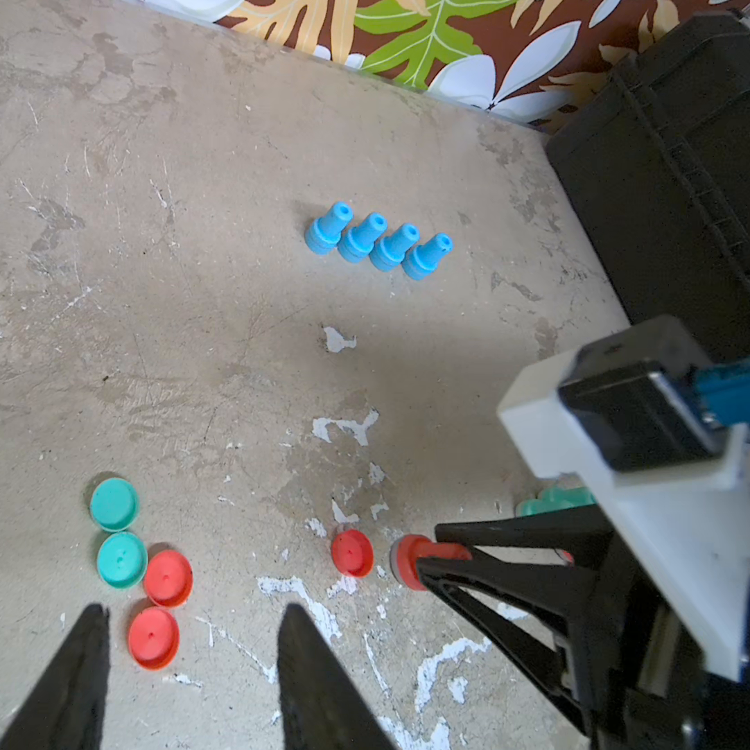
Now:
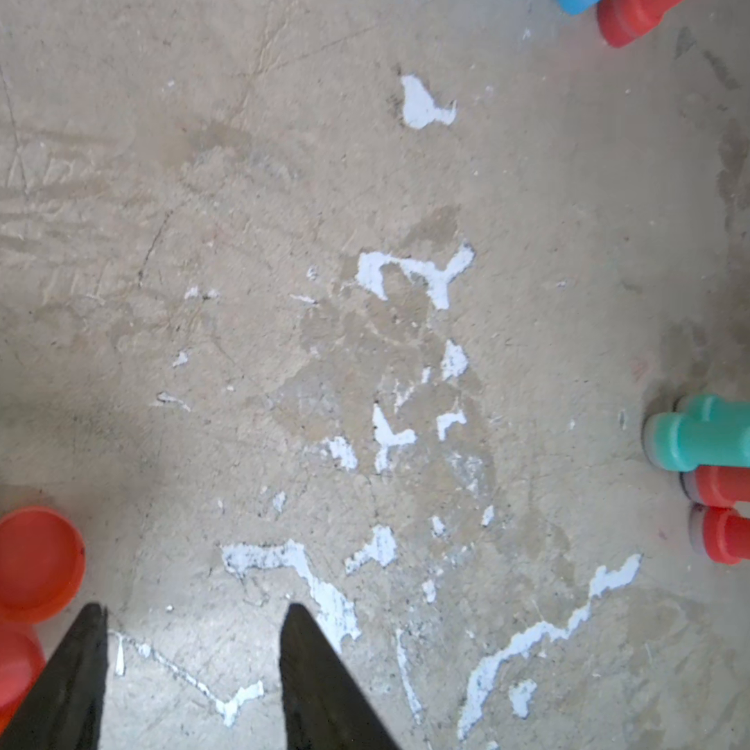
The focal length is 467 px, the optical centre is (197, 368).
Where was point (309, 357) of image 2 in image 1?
[292, 475]
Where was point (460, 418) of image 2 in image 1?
[385, 507]
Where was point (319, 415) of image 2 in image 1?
[301, 506]
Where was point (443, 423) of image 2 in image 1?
[375, 510]
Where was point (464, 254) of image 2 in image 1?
[373, 414]
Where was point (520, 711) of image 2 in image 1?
[459, 698]
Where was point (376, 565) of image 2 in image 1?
[345, 593]
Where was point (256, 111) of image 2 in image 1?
[252, 356]
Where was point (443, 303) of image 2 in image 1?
[365, 442]
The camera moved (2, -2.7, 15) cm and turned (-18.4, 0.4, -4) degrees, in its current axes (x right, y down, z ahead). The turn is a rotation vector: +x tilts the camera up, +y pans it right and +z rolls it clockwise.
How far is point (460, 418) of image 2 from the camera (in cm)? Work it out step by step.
In image 1: (385, 507)
Lens distortion: small, but non-square pixels can throw off triangulation
Estimated depth ≈ 18.4 cm
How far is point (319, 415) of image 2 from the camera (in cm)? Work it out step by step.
In image 1: (301, 506)
Lens distortion: small, but non-square pixels can throw off triangulation
Estimated depth ≈ 16.0 cm
